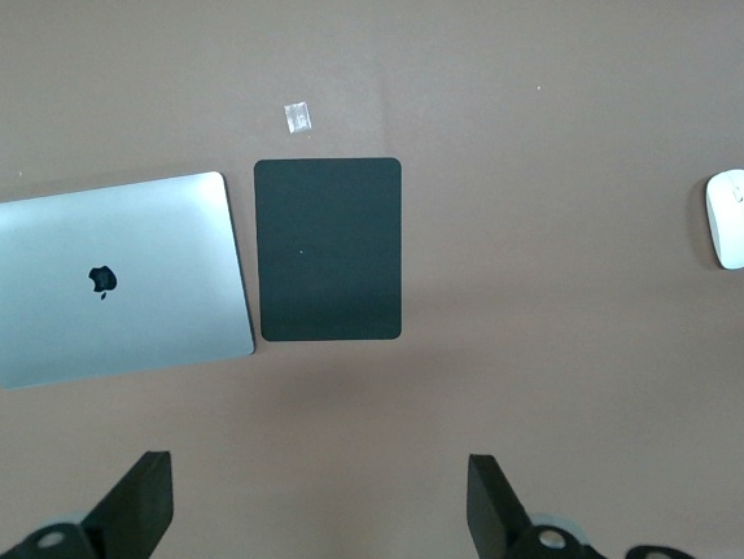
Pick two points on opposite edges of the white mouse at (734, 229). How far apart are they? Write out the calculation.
True span ≈ 11.1 cm
Edge pixels: (734, 170), (734, 269)
Span in the image = 269 - 170 = 99 px
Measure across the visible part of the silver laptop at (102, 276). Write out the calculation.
True span ≈ 20.7 cm
Edge pixels: (90, 191), (117, 372)
Span in the image = √((117 - 90)² + (372 - 191)²) = 183 px
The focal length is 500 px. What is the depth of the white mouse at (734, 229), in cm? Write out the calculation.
Depth = focal length · true span / span in the image = 500 · 11.1 / 99 = 56.1 cm
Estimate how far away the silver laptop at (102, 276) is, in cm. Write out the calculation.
Depth = focal length · true span / span in the image = 500 · 20.7 / 183 = 56.6 cm
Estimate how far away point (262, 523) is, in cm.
62.6
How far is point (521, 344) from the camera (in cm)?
59.2
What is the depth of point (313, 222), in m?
0.565
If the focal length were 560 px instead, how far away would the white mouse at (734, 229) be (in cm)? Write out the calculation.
Depth = focal length · true span / span in the image = 560 · 11.1 / 99 = 62.8 cm
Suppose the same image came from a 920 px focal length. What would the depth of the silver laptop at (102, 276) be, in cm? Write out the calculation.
Depth = focal length · true span / span in the image = 920 · 20.7 / 183 = 104.1 cm
